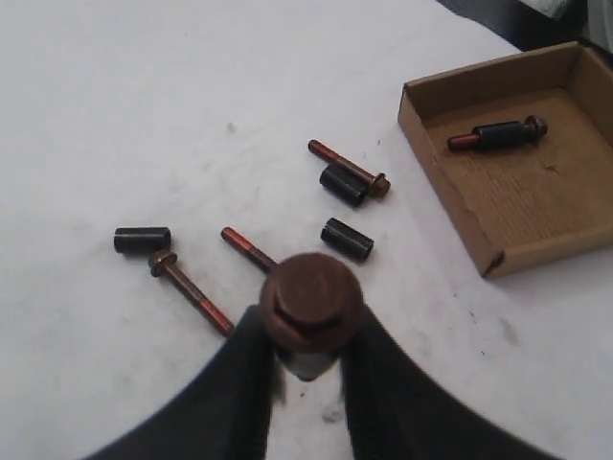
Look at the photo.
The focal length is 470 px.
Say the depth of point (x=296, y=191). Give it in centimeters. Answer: Looks like 35.4 centimeters.
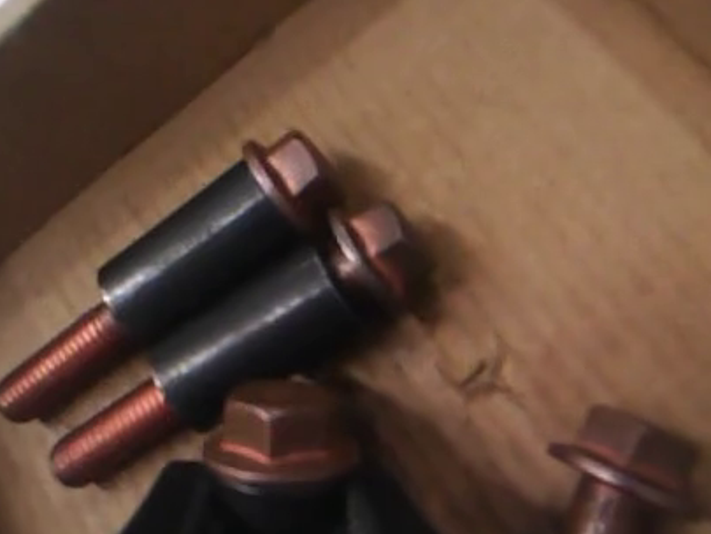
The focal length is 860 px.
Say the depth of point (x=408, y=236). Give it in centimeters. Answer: Looks like 13.5 centimeters.
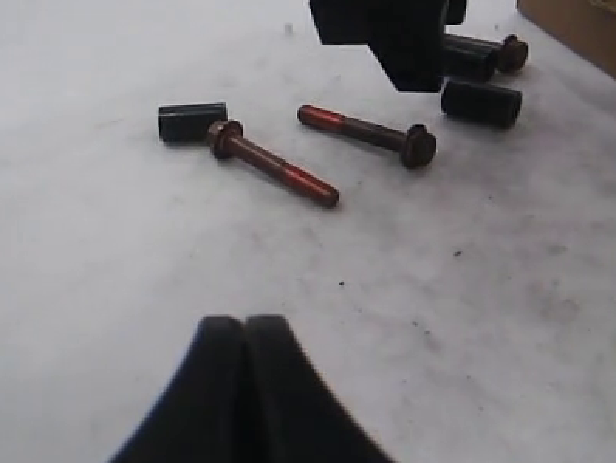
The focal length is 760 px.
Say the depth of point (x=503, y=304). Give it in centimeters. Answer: Looks like 29.4 centimeters.
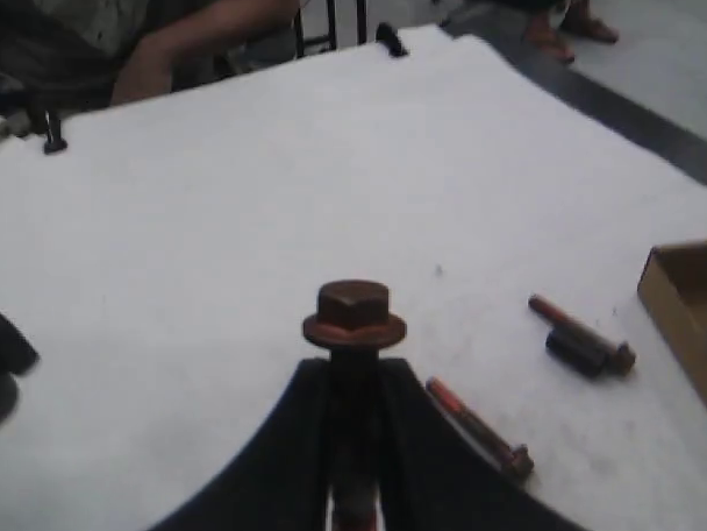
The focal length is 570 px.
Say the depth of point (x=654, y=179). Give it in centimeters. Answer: Looks like 50.2 centimeters.
